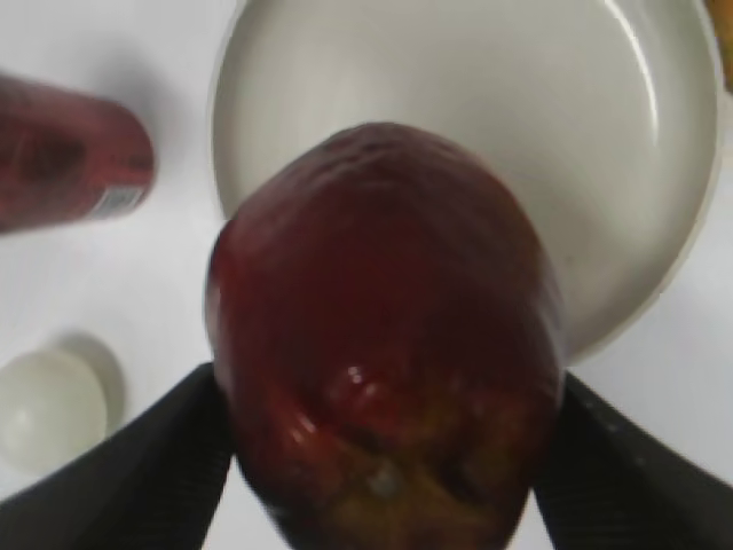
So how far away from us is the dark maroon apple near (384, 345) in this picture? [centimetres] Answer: ~7.9cm
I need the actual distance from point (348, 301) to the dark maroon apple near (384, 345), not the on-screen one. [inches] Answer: ~0.3in
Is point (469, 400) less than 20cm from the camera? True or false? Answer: True
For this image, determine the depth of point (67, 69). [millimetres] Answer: ~261mm
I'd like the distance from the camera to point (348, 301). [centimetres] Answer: ~8.2cm
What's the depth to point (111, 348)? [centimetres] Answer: ~27.9cm
